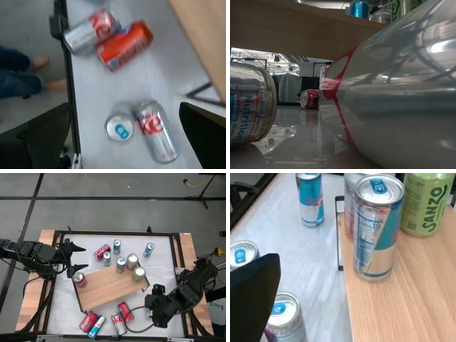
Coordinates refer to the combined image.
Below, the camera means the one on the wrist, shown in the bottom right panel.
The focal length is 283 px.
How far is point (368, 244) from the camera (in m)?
0.324
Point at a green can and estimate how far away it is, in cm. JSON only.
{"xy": [429, 191], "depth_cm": 36.6}
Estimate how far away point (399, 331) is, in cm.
32.1
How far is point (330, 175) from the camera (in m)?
0.803
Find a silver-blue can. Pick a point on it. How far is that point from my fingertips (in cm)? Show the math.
Where the fingertips would meet: at (380, 265), depth ≈ 11.0 cm
Silver-blue can: at (376, 226), depth ≈ 30.5 cm
Forward = object depth − fingertip depth = 30.5 − 11.0 = 19.5 cm
Right of the fingertips ≈ 1.4 cm
Down from the fingertips ≈ -0.7 cm
Total distance = √(forward² + right² + down²) = √(19.5² + 1.4² + (-0.7)²) = 19.6 cm
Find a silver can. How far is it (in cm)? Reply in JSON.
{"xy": [367, 178], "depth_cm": 30.9}
